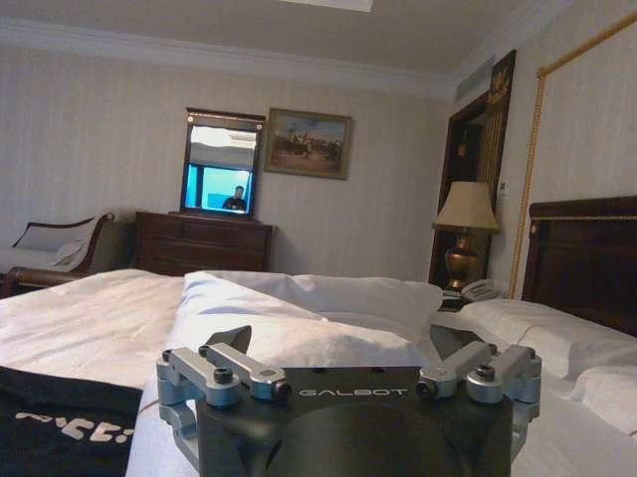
Report the point-to-point distance between the clothes @ (60, 428) and point (371, 120). Answer: My estimate is 3.64 metres.
From the camera's viewpoint, is the clothes @ (60, 428) closer in than point (371, 271)? (Y/N) Answer: Y.
Find the real distance, not the image one, between point (134, 370) and point (486, 247). Answer: approx 2.46 metres
Let me know the depth of point (499, 197). Answer: Somewhere near 2.63 metres.
Work out which of point (134, 370) and point (564, 98) is closer to the camera. Answer: The nearer one is point (134, 370).
Of point (486, 247) and point (189, 247), which sits deeper in the scene? Answer: I think point (189, 247).
